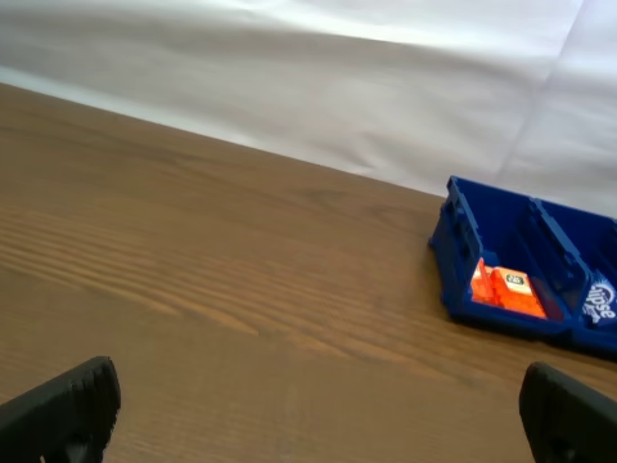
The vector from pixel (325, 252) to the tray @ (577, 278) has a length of 22.7 centimeters.
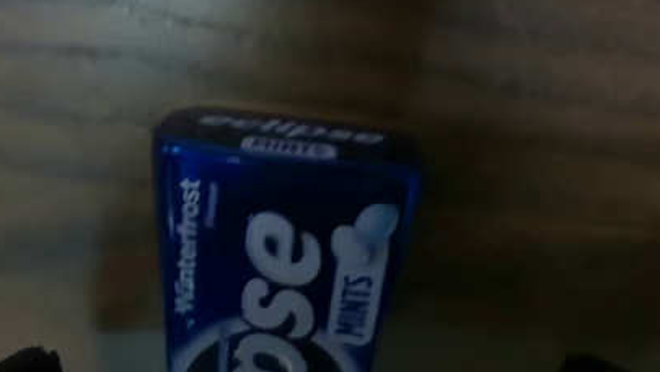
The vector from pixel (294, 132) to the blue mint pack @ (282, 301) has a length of 2.6 centimeters.
